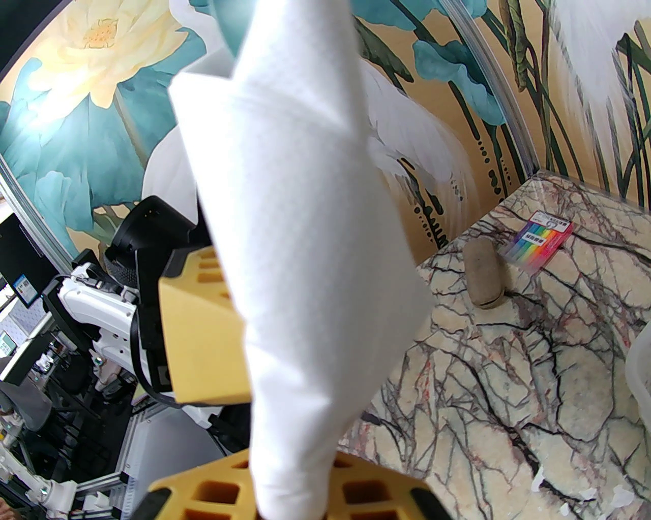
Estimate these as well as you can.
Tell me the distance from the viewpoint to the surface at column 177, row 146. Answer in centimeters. 58.2 cm
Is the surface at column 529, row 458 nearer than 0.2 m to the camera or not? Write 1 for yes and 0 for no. 0
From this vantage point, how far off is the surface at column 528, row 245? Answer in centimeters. 46.5 cm
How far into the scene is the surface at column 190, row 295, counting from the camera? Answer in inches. 3.0 in
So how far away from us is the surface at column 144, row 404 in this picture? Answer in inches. 34.6 in
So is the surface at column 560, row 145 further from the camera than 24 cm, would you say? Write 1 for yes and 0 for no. 1
